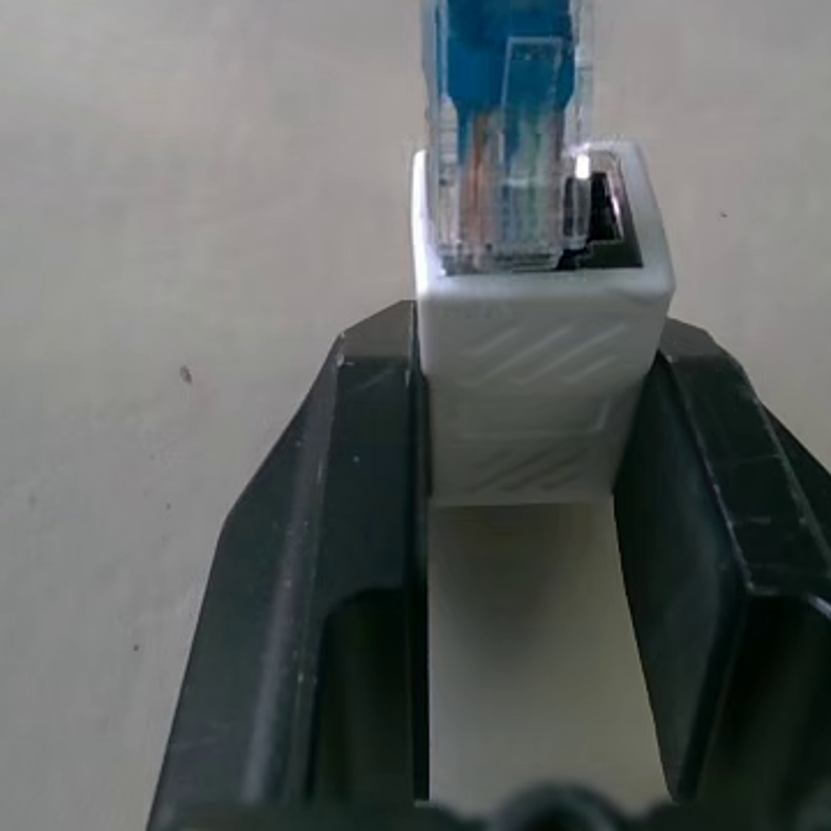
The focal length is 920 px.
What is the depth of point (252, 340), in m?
0.109
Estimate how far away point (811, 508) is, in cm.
6.6
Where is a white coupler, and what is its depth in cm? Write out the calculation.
Location: (538, 377)
Endpoints: (418, 332), (664, 317)
Apparent span = sqrt((664 - 418)**2 + (332 - 317)**2) = 246 px
Actual span ~ 2.1 cm
Distance from the camera = focal length * actual span / apparent span = 920 * 2.1 / 246 = 7.9 cm
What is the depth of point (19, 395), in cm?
10.3
